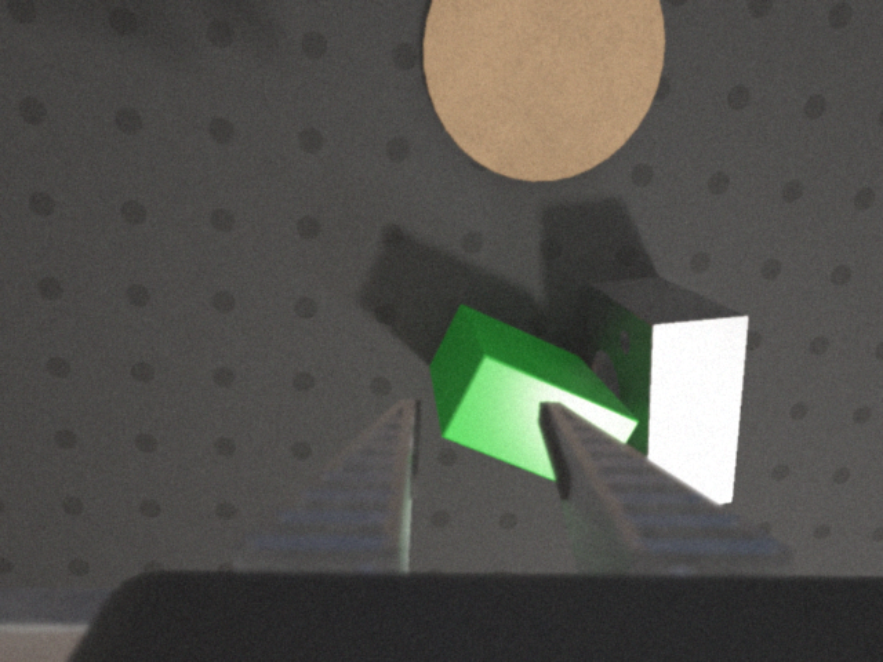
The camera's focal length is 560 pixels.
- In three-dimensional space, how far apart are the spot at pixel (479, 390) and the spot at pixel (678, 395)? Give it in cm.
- 7.6 cm
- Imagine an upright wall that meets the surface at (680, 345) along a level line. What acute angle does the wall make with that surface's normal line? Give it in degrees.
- 0 deg
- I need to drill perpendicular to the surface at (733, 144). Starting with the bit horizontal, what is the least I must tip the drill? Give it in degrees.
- 90 deg
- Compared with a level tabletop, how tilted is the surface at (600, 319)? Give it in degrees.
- 90 deg
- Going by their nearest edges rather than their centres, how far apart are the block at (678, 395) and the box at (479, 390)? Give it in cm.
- 0.5 cm
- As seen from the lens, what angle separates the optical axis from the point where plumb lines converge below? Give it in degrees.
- 18 deg
